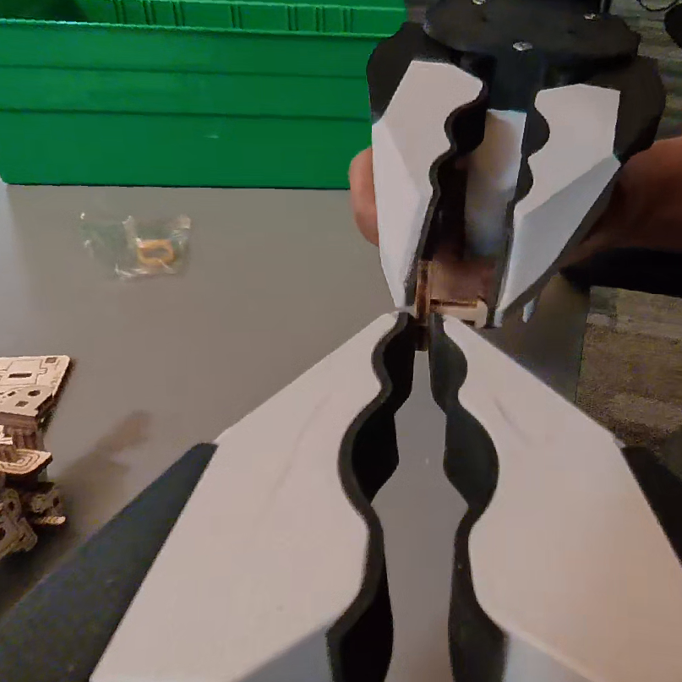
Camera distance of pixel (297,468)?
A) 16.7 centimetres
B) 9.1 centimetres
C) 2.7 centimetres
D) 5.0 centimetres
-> B
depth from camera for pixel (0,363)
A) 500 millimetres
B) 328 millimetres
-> B
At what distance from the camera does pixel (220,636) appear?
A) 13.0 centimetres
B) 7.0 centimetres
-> B
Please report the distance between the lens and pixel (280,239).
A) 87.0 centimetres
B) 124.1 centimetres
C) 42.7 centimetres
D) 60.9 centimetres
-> C
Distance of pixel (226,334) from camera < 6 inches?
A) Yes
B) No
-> B
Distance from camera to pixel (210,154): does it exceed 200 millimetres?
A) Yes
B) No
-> A
